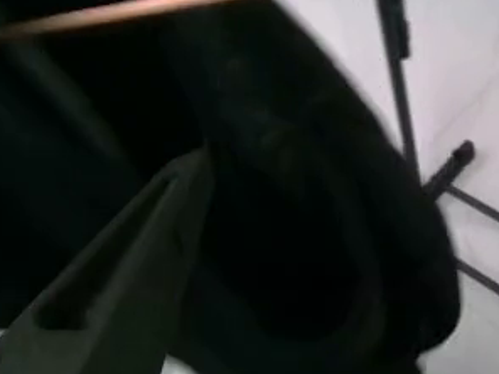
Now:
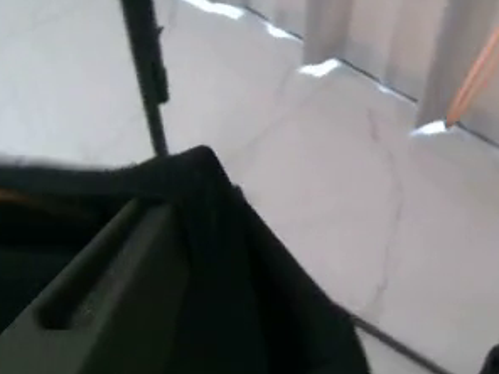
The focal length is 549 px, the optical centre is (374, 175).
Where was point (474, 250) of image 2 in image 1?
out of view
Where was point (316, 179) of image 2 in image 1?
out of view
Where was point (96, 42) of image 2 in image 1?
[317, 14]
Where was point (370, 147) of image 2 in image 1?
out of view
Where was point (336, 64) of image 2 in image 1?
out of view
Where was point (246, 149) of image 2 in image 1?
[472, 103]
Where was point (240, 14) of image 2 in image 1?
out of view
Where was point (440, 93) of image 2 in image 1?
out of view
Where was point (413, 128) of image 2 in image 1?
out of view
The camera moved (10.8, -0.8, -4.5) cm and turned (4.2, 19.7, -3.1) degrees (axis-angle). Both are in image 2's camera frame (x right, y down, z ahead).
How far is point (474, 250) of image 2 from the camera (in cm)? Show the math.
Match in image 1: out of view, so can't triangulate
Depth by eye ~ 135.7 cm
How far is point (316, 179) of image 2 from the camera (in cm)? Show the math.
Match in image 1: out of view, so can't triangulate
Depth by eye ~ 141.9 cm
